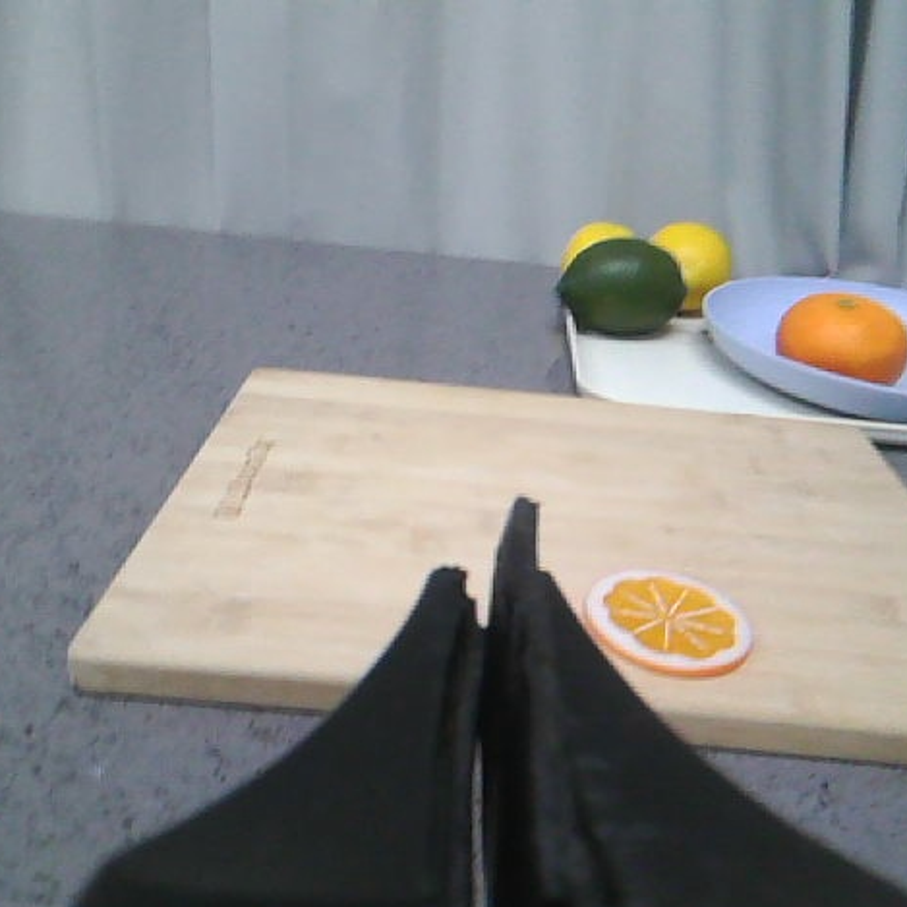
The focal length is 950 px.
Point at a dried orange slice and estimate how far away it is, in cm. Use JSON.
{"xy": [664, 619], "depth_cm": 33.4}
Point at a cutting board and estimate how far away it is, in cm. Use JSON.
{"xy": [273, 579], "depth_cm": 34.0}
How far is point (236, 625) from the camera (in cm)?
31.6
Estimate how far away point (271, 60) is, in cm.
74.3
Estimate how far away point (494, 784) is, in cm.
10.2
